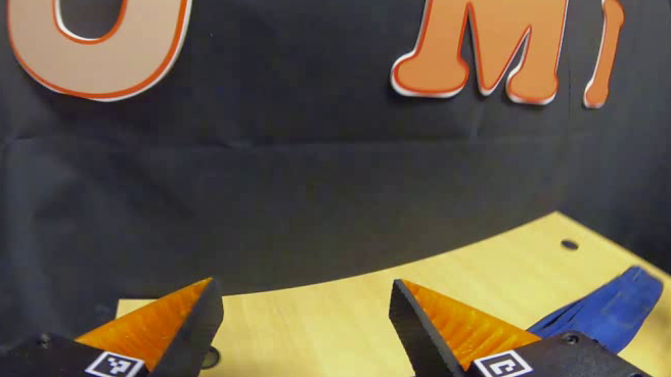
Q: How far is the surface at column 124, row 18 from where the picture was taken?
1: 93 mm 2: 59 mm 3: 37 mm
A: 1
Q: nearer the camera? the surface at column 208, row 61 or the surface at column 283, row 270
1: the surface at column 208, row 61 2: the surface at column 283, row 270
A: 1
Q: Between the surface at column 54, row 122 and the surface at column 572, row 71, what's closest to the camera?
1: the surface at column 54, row 122 2: the surface at column 572, row 71
A: 1
Q: Report the depth value at the surface at column 366, row 269.
1: 130 mm 2: 440 mm 3: 71 mm 4: 239 mm
A: 4
Q: depth from camera for the surface at column 354, row 8
1: 123 mm 2: 81 mm 3: 287 mm 4: 188 mm
A: 1
Q: What is the direct line distance between the surface at column 54, row 122 and the surface at column 366, row 269?
1: 588 mm 2: 228 mm 3: 366 mm 4: 946 mm
A: 2
